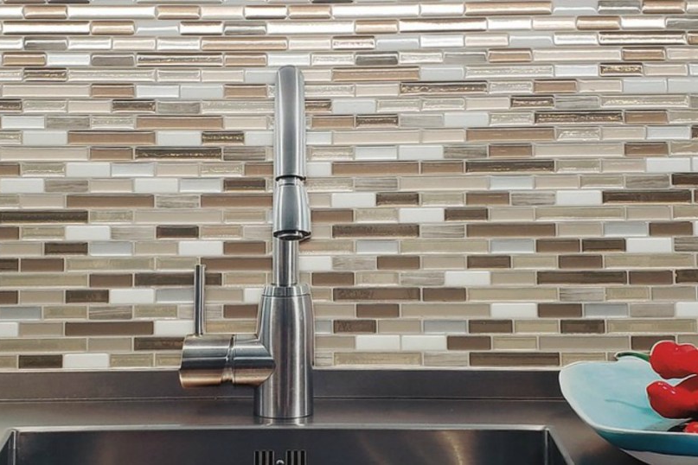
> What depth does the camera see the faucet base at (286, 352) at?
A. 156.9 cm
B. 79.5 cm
B.
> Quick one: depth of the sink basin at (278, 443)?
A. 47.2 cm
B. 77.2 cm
B.
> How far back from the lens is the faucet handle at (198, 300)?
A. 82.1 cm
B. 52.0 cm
A.
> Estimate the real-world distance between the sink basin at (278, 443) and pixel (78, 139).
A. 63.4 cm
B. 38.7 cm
B.
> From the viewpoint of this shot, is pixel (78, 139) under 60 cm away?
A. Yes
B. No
B.
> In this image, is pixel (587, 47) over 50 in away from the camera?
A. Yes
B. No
B.
